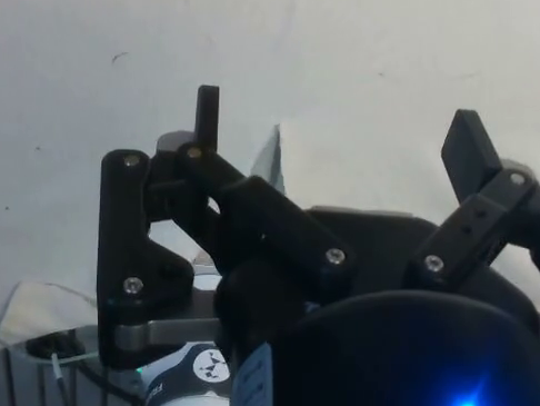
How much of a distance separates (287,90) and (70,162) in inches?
8.65

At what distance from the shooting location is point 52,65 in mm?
578

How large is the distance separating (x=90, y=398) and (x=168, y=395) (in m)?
0.307

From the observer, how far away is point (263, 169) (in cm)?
65.2

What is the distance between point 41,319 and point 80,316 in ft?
0.160

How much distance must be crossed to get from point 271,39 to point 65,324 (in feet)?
1.367

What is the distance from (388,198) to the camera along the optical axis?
679mm

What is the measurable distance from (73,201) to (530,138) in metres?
0.443

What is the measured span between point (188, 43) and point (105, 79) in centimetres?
8.2

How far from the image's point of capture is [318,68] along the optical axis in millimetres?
586

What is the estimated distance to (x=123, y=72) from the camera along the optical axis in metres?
0.584

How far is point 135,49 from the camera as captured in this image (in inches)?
22.48

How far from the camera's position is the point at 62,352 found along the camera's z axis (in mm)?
805

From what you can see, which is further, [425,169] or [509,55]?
[425,169]

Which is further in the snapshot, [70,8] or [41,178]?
[41,178]

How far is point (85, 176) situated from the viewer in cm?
65.5

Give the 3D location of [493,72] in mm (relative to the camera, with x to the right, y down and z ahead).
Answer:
(193, -112, 594)

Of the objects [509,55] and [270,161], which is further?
[270,161]

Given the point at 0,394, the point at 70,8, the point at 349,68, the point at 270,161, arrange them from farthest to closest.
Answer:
the point at 0,394
the point at 270,161
the point at 349,68
the point at 70,8

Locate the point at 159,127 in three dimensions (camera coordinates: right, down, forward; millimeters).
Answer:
(-102, -70, 621)

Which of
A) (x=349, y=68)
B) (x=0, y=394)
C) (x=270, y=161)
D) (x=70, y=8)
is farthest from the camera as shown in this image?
(x=0, y=394)

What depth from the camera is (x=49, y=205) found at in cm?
67.7

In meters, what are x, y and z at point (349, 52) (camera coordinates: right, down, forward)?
(0.067, -0.127, 0.578)
